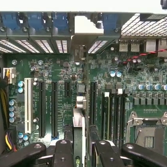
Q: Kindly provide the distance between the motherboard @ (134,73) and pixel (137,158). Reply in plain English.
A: That's roughly 0.181 meters.
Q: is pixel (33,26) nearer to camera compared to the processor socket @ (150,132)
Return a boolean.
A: true
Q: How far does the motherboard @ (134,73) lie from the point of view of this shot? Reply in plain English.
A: Its depth is about 0.258 meters.
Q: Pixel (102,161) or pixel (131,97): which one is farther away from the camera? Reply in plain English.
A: Pixel (131,97), it's more distant.
